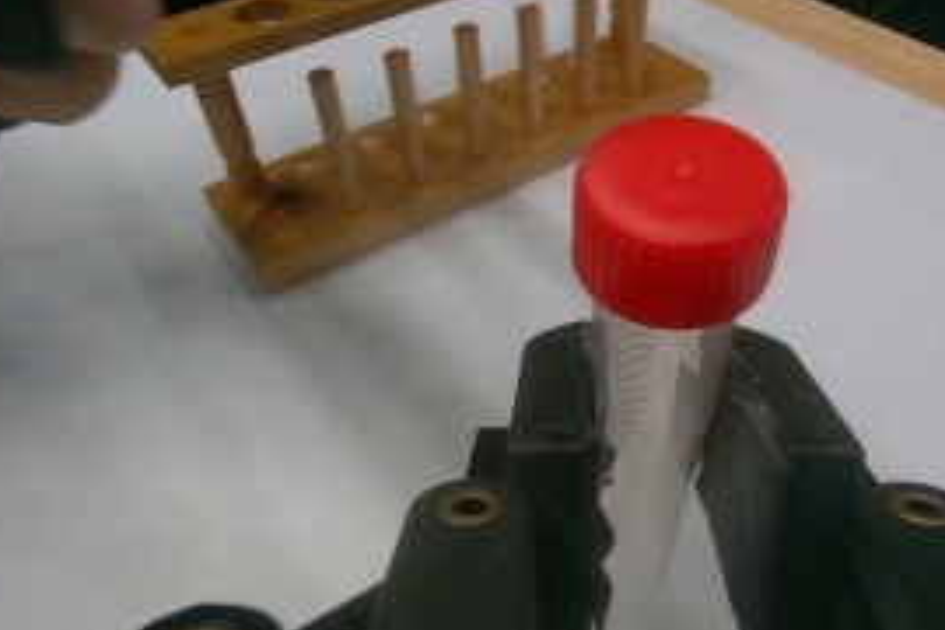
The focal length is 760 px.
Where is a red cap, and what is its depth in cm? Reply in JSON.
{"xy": [677, 194], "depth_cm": 5.9}
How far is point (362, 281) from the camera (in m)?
0.306
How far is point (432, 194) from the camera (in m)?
0.321
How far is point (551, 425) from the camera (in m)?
0.078
